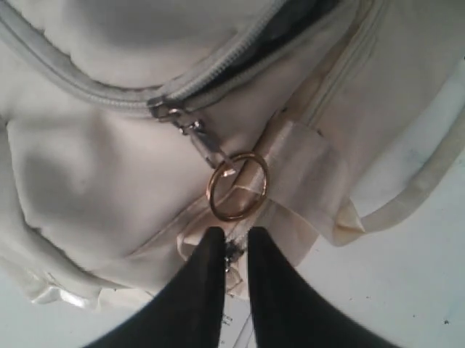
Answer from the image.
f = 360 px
- camera-to-bag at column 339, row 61 distance: 7.2 inches
- lateral correction for the bag: 2.1 inches right
- Aim at the bag image vertical direction: up
